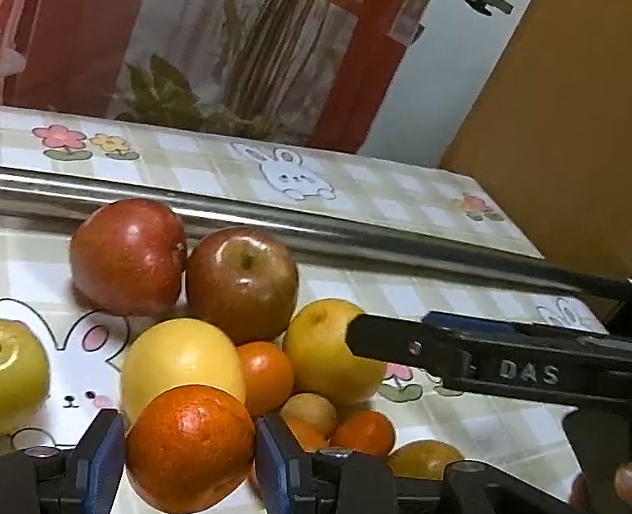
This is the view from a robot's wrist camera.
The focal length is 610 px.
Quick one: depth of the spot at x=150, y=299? 28.3 centimetres.
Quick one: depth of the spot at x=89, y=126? 44.7 centimetres.
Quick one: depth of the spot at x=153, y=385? 22.8 centimetres.
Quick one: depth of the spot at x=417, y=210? 59.1 centimetres.
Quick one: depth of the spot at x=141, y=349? 23.6 centimetres.
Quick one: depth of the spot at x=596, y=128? 66.9 centimetres.
